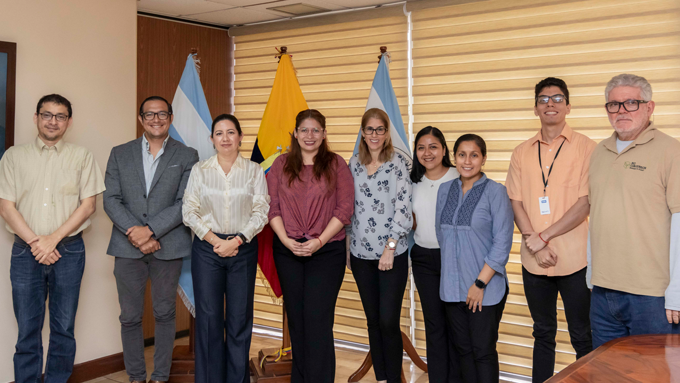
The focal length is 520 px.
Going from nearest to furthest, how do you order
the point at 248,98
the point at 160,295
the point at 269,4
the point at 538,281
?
the point at 538,281 < the point at 160,295 < the point at 269,4 < the point at 248,98

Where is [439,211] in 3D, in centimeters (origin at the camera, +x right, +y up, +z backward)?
(52, -10, -271)

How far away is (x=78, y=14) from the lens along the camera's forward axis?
3.55 m

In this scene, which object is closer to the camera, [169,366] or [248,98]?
[169,366]

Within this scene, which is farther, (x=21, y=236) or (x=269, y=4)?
(x=269, y=4)

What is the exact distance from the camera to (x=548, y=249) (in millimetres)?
2615

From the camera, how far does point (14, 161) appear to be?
9.96ft

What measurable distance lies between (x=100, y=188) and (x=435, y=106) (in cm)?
244

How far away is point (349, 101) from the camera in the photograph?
441 cm

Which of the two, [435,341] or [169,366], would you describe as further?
[169,366]

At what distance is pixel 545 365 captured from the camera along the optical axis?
2742 millimetres

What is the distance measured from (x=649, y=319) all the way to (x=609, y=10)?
2159mm

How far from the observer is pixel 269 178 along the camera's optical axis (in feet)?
9.92

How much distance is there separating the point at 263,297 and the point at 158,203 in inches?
77.7

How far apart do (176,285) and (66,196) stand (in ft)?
2.79

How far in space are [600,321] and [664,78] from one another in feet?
5.92

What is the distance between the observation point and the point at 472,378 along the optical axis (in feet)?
8.50

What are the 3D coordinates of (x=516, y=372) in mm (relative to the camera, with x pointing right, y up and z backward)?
(1282, -1313, -3752)

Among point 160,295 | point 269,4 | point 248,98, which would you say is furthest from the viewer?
point 248,98

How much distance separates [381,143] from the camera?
2955 millimetres

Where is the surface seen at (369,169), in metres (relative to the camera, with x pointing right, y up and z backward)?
(0.17, 0.13, -3.00)

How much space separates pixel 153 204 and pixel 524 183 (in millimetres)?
2178

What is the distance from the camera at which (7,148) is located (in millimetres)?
3199
